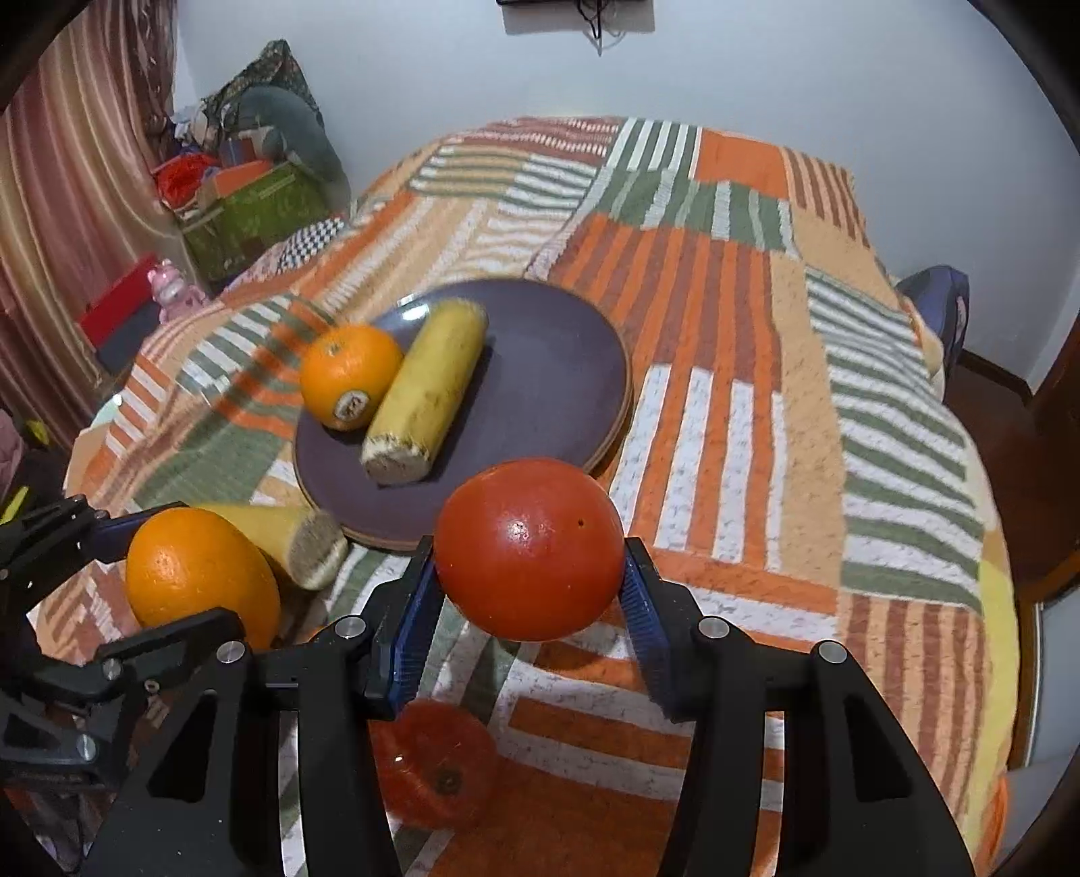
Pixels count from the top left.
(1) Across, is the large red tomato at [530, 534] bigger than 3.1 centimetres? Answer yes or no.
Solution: Yes.
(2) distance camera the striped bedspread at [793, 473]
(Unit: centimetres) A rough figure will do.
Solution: ~17 centimetres.
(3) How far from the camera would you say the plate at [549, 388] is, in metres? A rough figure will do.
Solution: ~0.22 metres.
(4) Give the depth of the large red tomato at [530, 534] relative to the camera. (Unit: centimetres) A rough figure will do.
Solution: ~9 centimetres.
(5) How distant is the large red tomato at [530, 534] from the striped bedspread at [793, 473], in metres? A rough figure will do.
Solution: ~0.15 metres.
